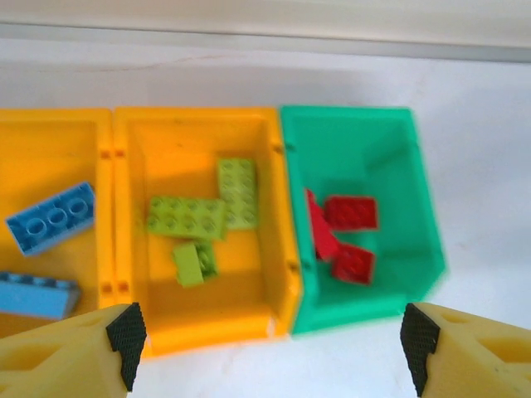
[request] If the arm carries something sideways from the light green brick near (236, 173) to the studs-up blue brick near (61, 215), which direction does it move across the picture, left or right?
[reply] left
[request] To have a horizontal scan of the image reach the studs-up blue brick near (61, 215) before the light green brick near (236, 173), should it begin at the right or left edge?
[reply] left
